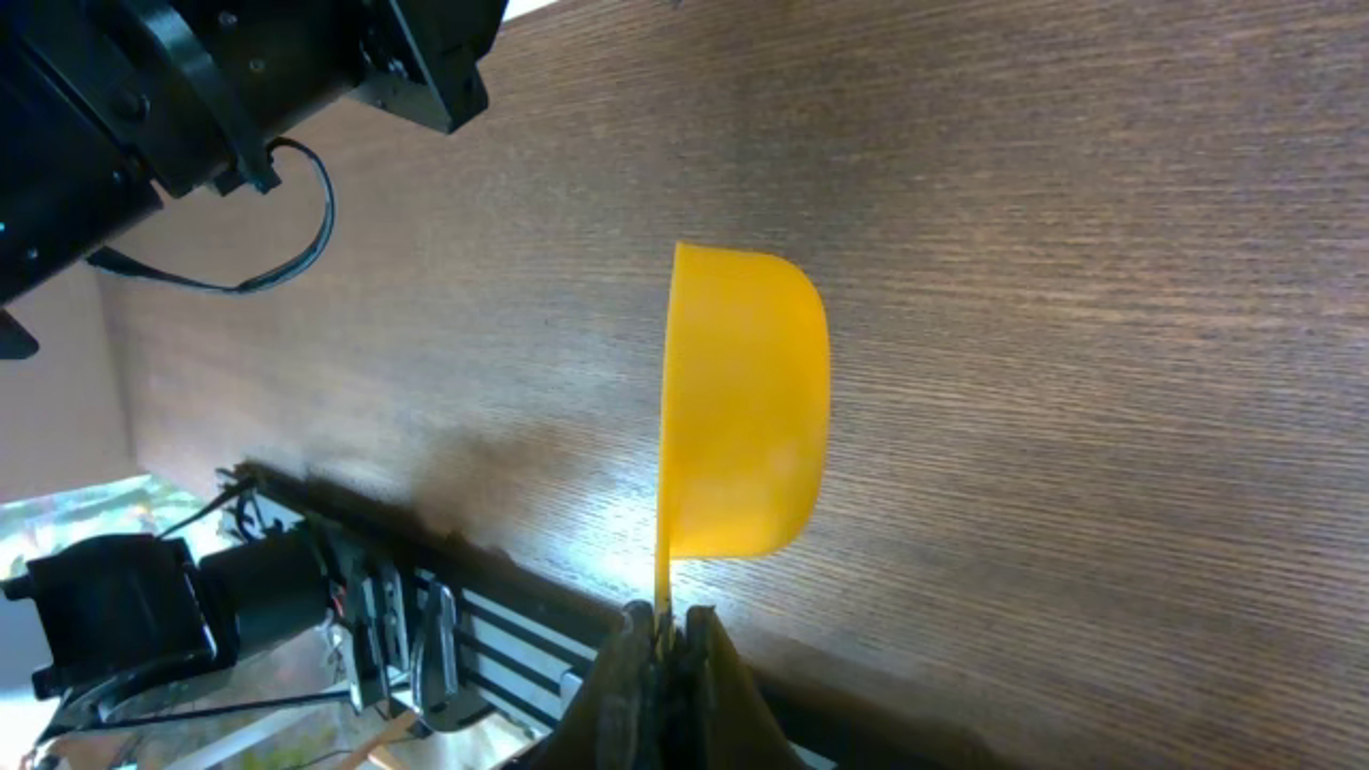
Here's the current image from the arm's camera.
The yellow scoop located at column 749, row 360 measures 25 millimetres across.
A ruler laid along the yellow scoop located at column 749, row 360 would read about 46 millimetres.
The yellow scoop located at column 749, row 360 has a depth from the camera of 100 millimetres.
